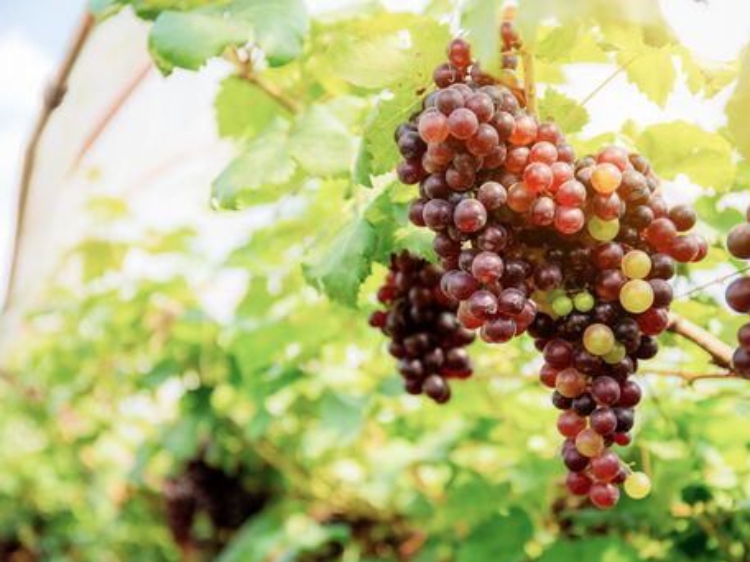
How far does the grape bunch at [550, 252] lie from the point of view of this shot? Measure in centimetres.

roughly 65.2 centimetres

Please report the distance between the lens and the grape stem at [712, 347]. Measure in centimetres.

roughly 69.9 centimetres

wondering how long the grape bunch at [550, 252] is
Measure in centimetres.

roughly 26.4 centimetres

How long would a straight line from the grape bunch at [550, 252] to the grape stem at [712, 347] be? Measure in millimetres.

roughly 124 millimetres

